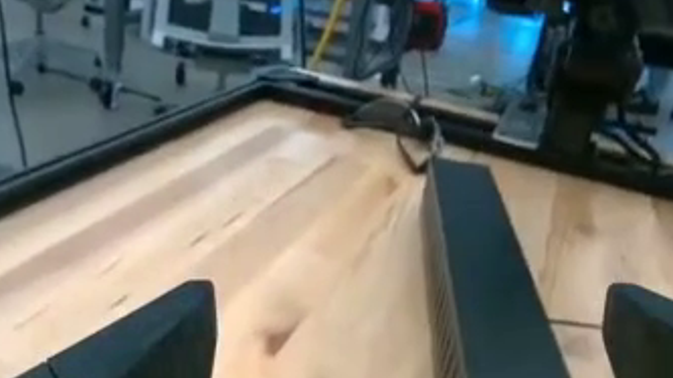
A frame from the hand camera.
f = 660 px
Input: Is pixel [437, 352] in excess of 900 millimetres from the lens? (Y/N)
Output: N.
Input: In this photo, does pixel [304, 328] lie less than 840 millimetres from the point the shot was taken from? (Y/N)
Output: Y.
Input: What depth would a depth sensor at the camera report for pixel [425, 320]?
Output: ~412 millimetres.
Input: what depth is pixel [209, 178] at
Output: ~567 millimetres.
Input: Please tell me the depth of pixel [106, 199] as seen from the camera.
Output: ~511 millimetres.
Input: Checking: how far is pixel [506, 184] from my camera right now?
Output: ~639 millimetres.
